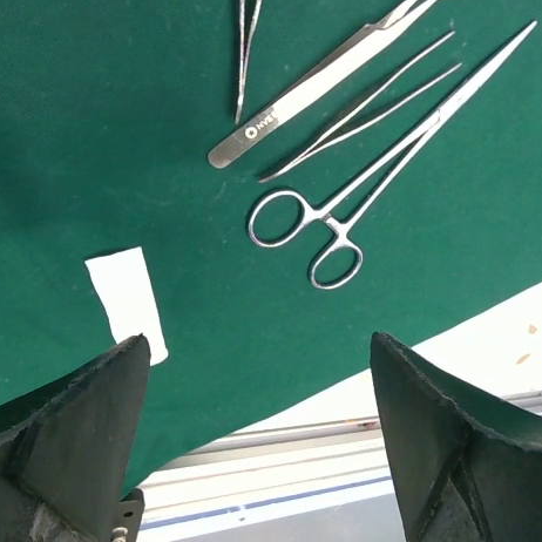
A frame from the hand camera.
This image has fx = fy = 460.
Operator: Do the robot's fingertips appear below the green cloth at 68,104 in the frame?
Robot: Yes.
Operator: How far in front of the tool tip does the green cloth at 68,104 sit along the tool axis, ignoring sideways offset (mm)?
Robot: About 64 mm.
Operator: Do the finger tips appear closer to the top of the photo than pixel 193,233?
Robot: No.
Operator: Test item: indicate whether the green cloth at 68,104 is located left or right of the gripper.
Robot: Left.
